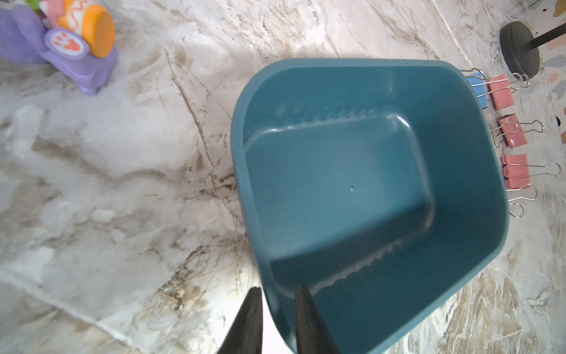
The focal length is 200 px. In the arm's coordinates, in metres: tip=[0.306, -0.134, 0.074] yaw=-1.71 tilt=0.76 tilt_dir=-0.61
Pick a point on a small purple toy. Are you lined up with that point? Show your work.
Small purple toy: at (71, 47)
Spot straight below the gripper: (248, 268)
Gap right in the picture ≈ -0.103 m
Gap up in the picture ≈ 0.114 m
Picture right, in the arm's axes = (cos(yaw), sin(yaw)) = (cos(-1.71), sin(-1.71)) = (-0.139, -0.990)
Picture up, in the arm's axes = (-sin(yaw), cos(yaw)) = (0.990, -0.139)
Move = gap right × picture right + gap up × picture up = -0.103 × (-0.139, -0.990) + 0.114 × (0.990, -0.139) = (0.127, 0.086) m
Target = tip + move = (0.306, -0.134) + (0.127, 0.086) = (0.433, -0.048) m
Length of the move = √(0.127² + 0.086²) = 0.153 m
Lined up (within 0.02 m)? 0.153 ≥ 0.02, so no
